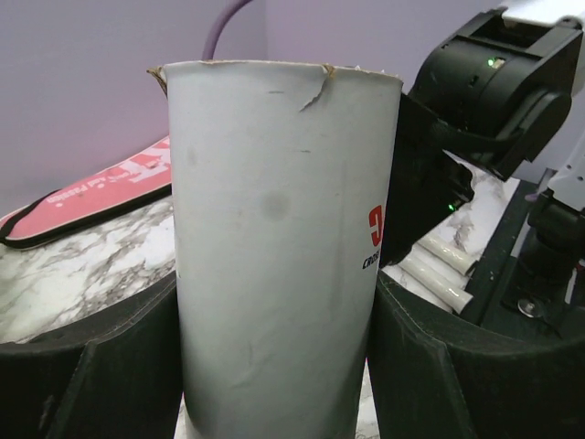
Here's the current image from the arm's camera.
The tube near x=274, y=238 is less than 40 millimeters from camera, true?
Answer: No
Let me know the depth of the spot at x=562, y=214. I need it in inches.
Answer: Roughly 17.0 inches
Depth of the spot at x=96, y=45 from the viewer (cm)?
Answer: Roughly 65.1 centimeters
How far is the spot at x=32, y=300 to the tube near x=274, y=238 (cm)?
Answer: Roughly 57.5 centimeters
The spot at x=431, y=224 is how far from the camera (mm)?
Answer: Roughly 228 millimeters
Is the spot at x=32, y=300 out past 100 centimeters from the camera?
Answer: No
